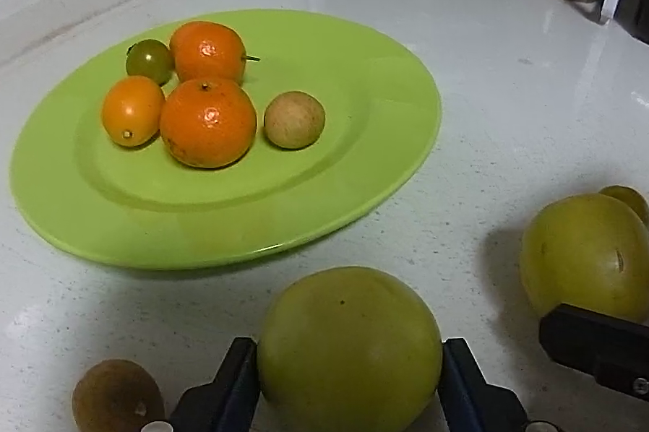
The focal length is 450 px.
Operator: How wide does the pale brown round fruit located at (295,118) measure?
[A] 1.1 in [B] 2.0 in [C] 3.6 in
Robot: A
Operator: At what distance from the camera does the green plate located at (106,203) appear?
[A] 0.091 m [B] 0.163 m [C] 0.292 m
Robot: B
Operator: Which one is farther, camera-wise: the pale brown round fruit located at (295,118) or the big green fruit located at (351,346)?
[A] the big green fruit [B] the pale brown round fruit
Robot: B
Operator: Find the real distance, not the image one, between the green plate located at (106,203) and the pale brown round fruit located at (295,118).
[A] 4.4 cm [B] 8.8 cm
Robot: B
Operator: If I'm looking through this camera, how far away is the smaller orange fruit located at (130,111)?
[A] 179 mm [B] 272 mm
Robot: A
